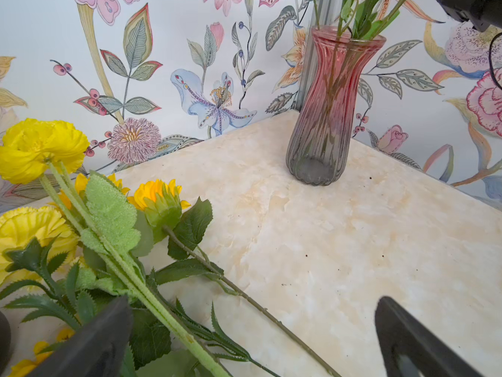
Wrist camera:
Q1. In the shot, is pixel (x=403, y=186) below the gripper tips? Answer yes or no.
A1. no

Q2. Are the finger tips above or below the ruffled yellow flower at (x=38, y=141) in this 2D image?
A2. below

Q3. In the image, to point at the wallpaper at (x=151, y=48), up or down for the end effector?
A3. up

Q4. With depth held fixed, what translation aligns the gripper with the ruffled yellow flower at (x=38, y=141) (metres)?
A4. 0.188 to the left, then 0.011 up

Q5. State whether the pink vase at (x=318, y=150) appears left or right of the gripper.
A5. right

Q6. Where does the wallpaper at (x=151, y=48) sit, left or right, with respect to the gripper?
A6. left

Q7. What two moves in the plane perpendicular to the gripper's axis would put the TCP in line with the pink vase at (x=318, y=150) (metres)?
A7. 0.099 to the right, then 0.062 down

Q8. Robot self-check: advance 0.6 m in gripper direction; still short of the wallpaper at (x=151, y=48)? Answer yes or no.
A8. no

